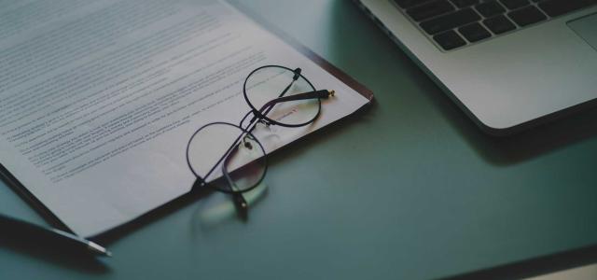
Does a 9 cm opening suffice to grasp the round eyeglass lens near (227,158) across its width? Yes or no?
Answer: yes
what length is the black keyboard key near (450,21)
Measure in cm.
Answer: ~3.9 cm
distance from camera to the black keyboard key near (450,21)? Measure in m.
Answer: ~0.577 m
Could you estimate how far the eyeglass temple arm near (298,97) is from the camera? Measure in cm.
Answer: ~54.6 cm
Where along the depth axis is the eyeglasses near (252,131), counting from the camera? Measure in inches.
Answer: ~20.9 in
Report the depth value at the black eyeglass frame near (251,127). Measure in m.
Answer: ~0.531 m
